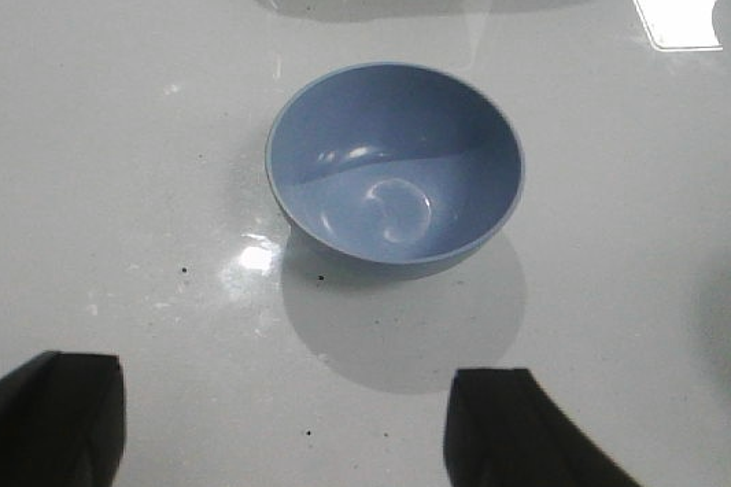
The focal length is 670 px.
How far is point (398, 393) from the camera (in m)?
0.344
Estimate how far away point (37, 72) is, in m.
0.469
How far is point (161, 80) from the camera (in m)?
0.463
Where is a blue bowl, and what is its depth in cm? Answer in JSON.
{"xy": [394, 162], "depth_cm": 41.5}
